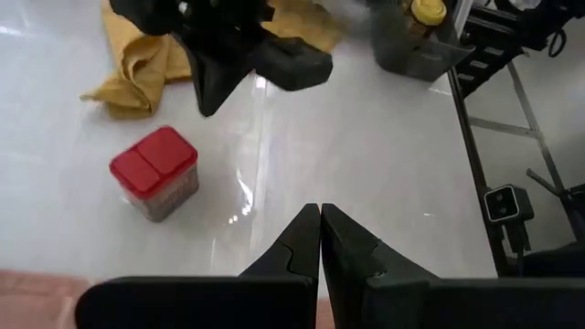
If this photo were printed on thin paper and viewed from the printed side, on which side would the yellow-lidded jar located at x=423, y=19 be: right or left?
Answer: right
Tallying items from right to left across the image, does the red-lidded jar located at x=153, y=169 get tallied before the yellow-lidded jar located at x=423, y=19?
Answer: no
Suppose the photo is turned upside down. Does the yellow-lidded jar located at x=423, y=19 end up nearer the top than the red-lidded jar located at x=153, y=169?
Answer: no
